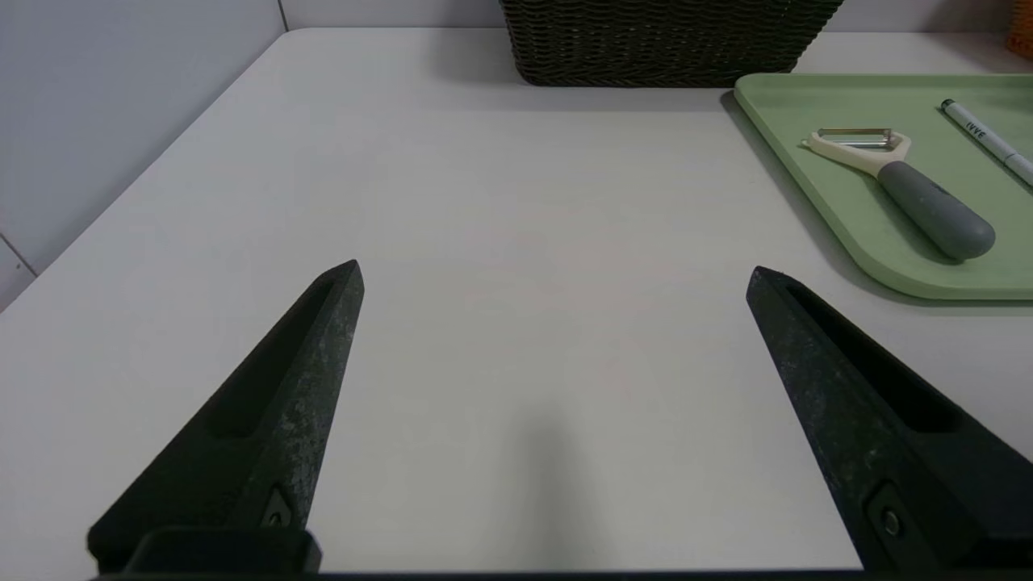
Determine whether the grey handle at (x=952, y=224) is narrower than 1cm.
no
Could you work out the distance between the peeler at (x=869, y=150) and the grey handle at (x=952, y=224)? Roughly is fine.
12cm
